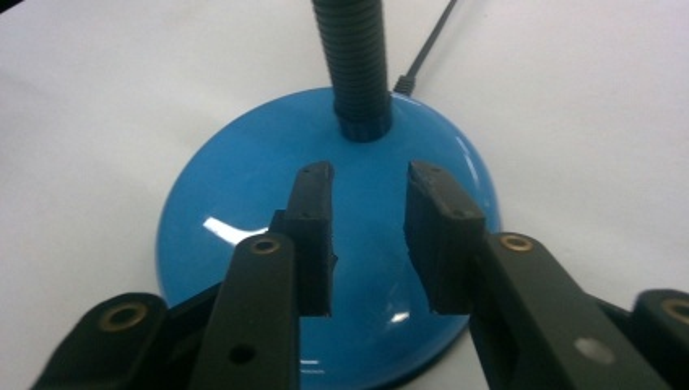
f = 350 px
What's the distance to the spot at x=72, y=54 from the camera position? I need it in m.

~0.282 meters

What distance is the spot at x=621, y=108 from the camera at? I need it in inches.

~6.8 inches

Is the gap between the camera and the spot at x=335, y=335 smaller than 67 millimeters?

No

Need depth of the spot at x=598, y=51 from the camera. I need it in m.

~0.198 meters

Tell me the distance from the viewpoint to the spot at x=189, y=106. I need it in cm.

~22.0 centimeters

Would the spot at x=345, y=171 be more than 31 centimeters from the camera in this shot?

No

